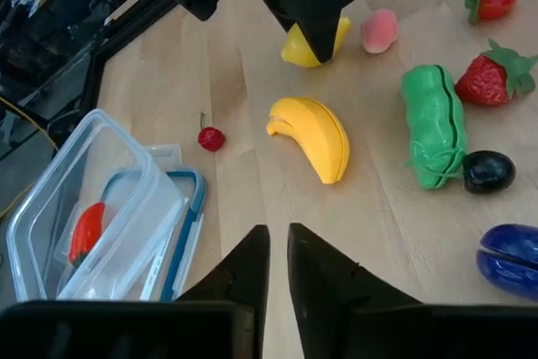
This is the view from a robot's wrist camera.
**Question:** After a 90-degree counterclockwise rotation of the image, is the green pod positioned above or below the red pepper located at (89, 228)?
[A] below
[B] above
**Answer:** B

**Question:** With the picture turned half a revolution, where would the gripper lie relative to the green pod, right or left?
[A] right
[B] left
**Answer:** A

**Question:** Suppose the gripper picks items starting from the bottom of the frame and working up. Which of the red pepper located at (89, 228) or the green pod does it pick first?
[A] the red pepper
[B] the green pod
**Answer:** A

**Question:** If the rule is 'grab the red pepper located at (89, 228) unless it is farther from the camera than the green pod', should the red pepper located at (89, 228) be grabbed?
[A] no
[B] yes
**Answer:** A

**Question:** Which way in the image would the banana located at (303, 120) need to slide to cover the red pepper located at (89, 228), right or left?
[A] right
[B] left
**Answer:** B

**Question:** The strawberry located at (496, 78) would fall on which page of a book spread, right or left, if the image is printed mirrored?
[A] left
[B] right
**Answer:** A

